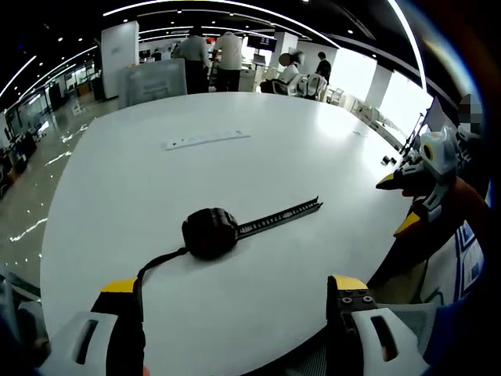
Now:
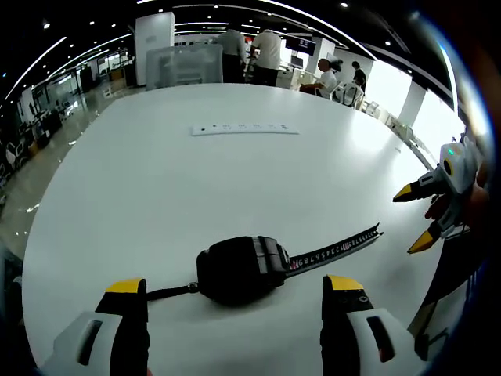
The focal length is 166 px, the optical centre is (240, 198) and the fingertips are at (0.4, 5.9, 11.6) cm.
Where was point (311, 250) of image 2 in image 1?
[257, 218]
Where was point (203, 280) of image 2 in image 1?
[189, 242]
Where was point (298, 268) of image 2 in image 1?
[249, 231]
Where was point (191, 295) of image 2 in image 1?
[181, 257]
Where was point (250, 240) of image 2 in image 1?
[210, 209]
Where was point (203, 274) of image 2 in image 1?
[188, 237]
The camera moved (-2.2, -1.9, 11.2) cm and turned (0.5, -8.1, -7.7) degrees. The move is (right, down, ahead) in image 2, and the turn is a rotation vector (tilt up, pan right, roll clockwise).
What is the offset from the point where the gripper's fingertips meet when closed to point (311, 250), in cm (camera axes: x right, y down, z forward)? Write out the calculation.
Same point in image 1: (257, 218)
Lens distortion: too large to triangulate
Depth ≈ 20.9 cm
Right of the camera ≈ 9.9 cm
Down from the camera ≈ 7.2 cm
Offset = (right, down, depth) − fingertips = (9.9, 7.2, 20.9) − (0.4, 5.9, 11.6) = (9.5, 1.3, 9.3) cm
Between the fingers? no
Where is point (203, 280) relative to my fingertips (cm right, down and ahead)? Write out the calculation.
Same point in image 1: (189, 242)
Lens distortion: too large to triangulate
Depth ≈ 12.8 cm
Right of the camera ≈ -3.1 cm
Down from the camera ≈ 7.0 cm
Offset = (right, down, depth) − fingertips = (-3.1, 7.0, 12.8) − (0.4, 5.9, 11.6) = (-3.5, 1.1, 1.2) cm
Between the fingers? maybe
